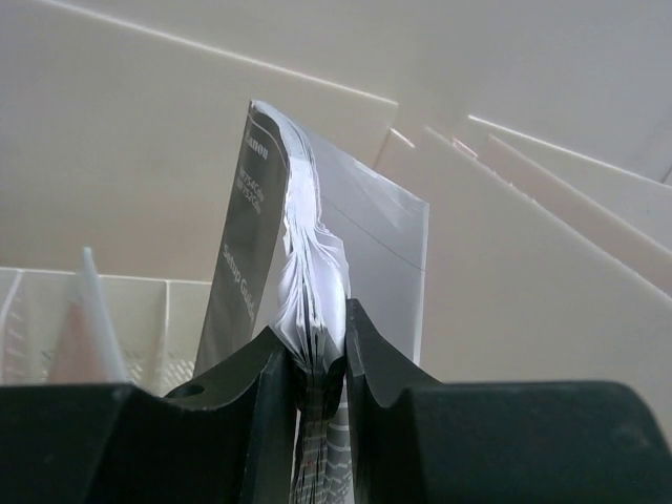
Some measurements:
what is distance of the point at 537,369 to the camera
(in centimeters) around 40.8 cm
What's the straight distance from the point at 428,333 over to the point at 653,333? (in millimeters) around 243 mm
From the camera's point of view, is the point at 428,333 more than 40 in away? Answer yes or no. no
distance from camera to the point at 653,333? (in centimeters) around 32.9 cm
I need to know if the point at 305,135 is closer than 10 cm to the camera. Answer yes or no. no
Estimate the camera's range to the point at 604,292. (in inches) around 14.4 in
